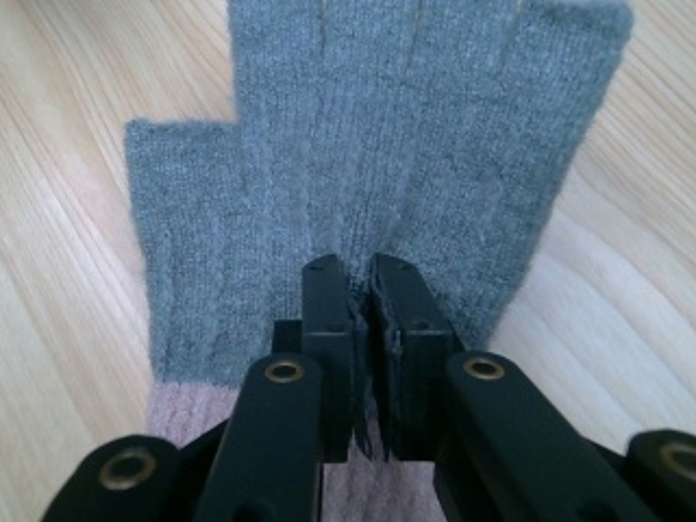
Prompt: Give me the range from the camera to pixel (614, 259). Use a full sentence.
Response: The photo places pixel (614, 259) at a depth of 0.149 m.

Prompt: What is the depth value of pixel (114, 251)? Use a full sentence.
Response: Relative to the camera, pixel (114, 251) sits at a depth of 0.149 m.

Prompt: Work out how far pixel (636, 381) is from the camera's viewpoint. Use a full sentence.
Response: From where the picture was taken, pixel (636, 381) is about 0.142 m away.

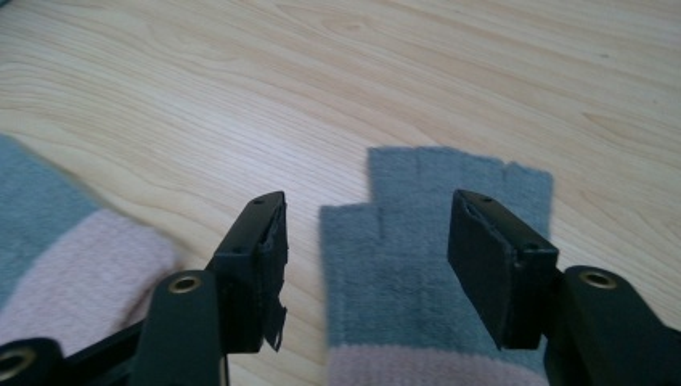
Prompt: Give me the range from the camera to pixel (16, 95). Use a full sentence.
Response: The photo places pixel (16, 95) at a depth of 0.217 m.

Prompt: What is the depth value of pixel (236, 42)? Use a full sentence.
Response: Relative to the camera, pixel (236, 42) sits at a depth of 0.239 m.

Prompt: Work out how far pixel (48, 97) is from the camera's viewpoint. Use a full sentence.
Response: From where the picture was taken, pixel (48, 97) is about 0.216 m away.

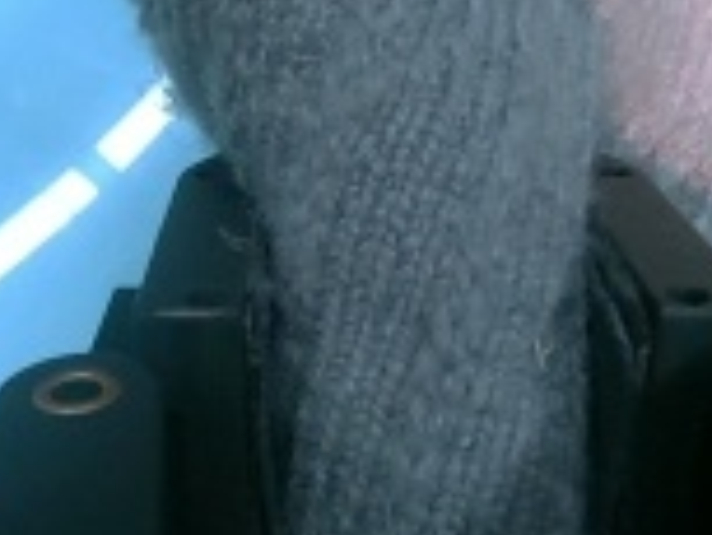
Prompt: Give me the range from the camera to pixel (67, 272). Use a full sentence.
Response: The photo places pixel (67, 272) at a depth of 0.209 m.

Prompt: What is the depth value of pixel (90, 467)? Use a full sentence.
Response: Relative to the camera, pixel (90, 467) sits at a depth of 0.066 m.

Prompt: Work out how far pixel (25, 272) is from the camera's viewpoint. Use a full sentence.
Response: From where the picture was taken, pixel (25, 272) is about 0.209 m away.

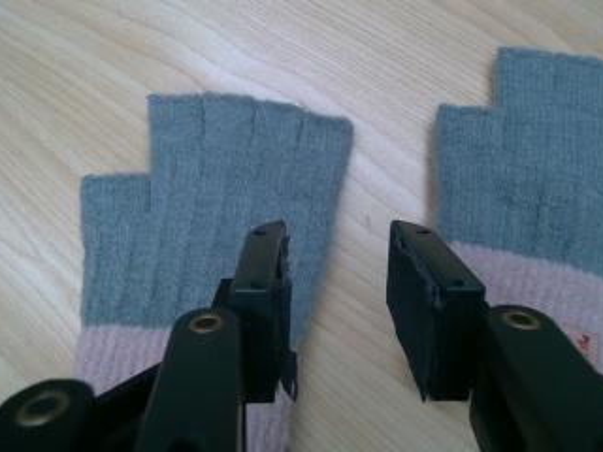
Prompt: Give me the range from the camera to pixel (136, 298). Use a full sentence.
Response: The photo places pixel (136, 298) at a depth of 0.168 m.

Prompt: What is the depth value of pixel (240, 38)? Use a full sentence.
Response: Relative to the camera, pixel (240, 38) sits at a depth of 0.202 m.

Prompt: Work out how far pixel (157, 232) is from the camera's viewpoint. Use a full sentence.
Response: From where the picture was taken, pixel (157, 232) is about 0.176 m away.

